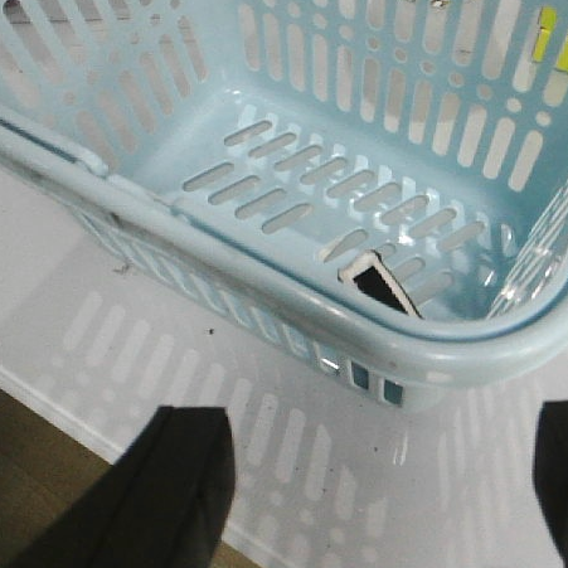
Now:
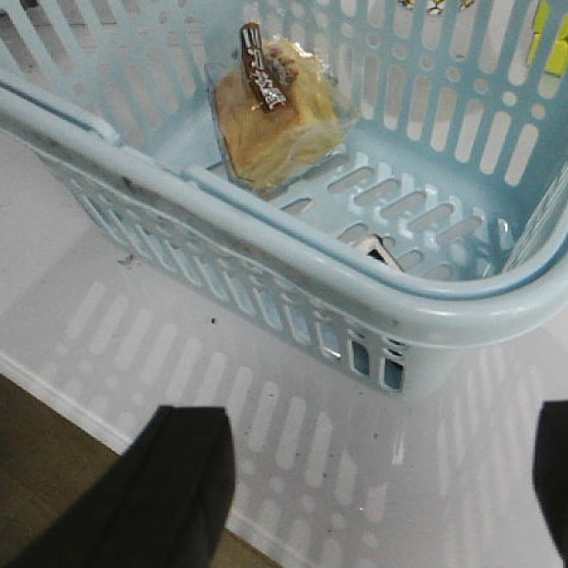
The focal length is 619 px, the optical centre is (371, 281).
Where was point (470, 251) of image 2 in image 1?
[472, 257]
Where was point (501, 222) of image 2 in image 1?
[505, 228]
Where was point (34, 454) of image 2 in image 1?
[39, 442]
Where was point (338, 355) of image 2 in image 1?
[337, 368]
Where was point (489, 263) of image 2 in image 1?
[492, 271]
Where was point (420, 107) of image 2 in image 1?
[421, 110]
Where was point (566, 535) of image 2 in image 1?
on the gripper
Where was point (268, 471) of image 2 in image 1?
[267, 485]
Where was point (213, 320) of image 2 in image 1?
[211, 331]
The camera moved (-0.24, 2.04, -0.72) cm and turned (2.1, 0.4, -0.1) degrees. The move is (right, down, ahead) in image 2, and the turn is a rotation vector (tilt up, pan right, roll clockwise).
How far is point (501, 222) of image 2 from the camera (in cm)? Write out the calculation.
Same point in image 1: (505, 228)
Lens distortion: small
Without the rotation = (505, 228) rotated by (-2.1, -0.4, 0.1) degrees = (500, 251)
Shift in y = 251 - 222 = 29 px
Pixels from centre = 251 - 281 = -30 px
Depth = (focal length * move down - pixels from centre * move ahead) / shift = (619 * 2.04 - (-30) * (-0.72)) / 29 = (1262.76 - 21.6) / 29 = 1241.16 / 29 = 42.8 cm
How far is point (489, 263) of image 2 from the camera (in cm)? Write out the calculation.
Same point in image 1: (492, 271)
Lens distortion: small
Without the rotation = (492, 271) rotated by (-2.1, -0.4, 0.1) degrees = (488, 294)
Shift in y = 294 - 263 = 31 px
Pixels from centre = 294 - 281 = 13 px
Depth = (focal length * move down - pixels from centre * move ahead) / shift = (619 * 2.04 - 13 * (-0.72)) / 31 = (1262.76 - (-9.36)) / 31 = 1272.12 / 31 = 41.0 cm
